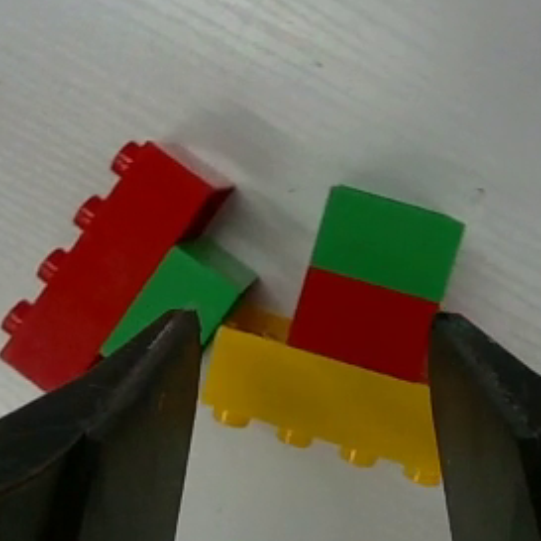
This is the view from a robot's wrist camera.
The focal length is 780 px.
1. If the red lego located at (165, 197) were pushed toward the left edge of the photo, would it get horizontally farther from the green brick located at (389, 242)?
Yes.
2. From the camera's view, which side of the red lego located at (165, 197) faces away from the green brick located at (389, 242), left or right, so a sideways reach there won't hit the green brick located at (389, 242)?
Left.
